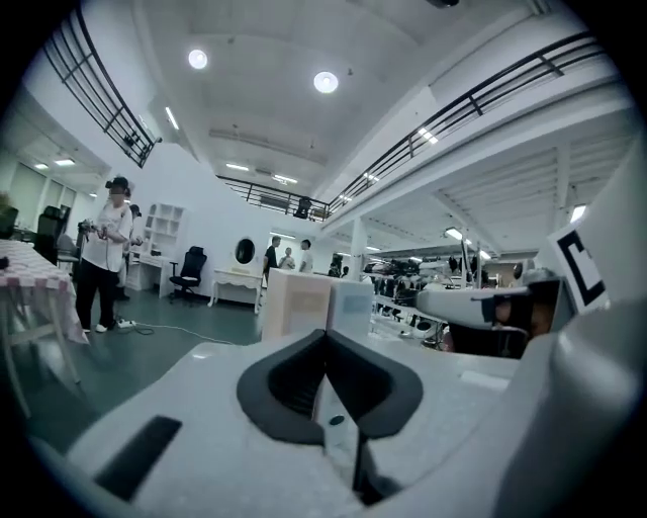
Operator: How much distance separates the camera from the surface at 224,187?
A: 3.1m
B: 1.9m
C: 4.8m
Robot: A: 3.1m
Operator: Which has more distance from the camera: the surface at 304,148 or the surface at 262,321?
A: the surface at 262,321
B: the surface at 304,148
Robot: B: the surface at 304,148
Operator: Compute the depth of the surface at 224,139 in camera coordinates.
A: 4.9m
B: 3.0m
Robot: A: 4.9m
Operator: I'm checking: the surface at 200,327 further than 0.7m from the camera?
A: Yes
B: No
Robot: A: Yes
Operator: Is the surface at 345,167 less than 10m out from the lens?
A: No
B: Yes
Robot: B: Yes
Operator: The surface at 319,123 to the surface at 224,187, how far?
A: 3.9m
B: 2.0m
Robot: A: 3.9m
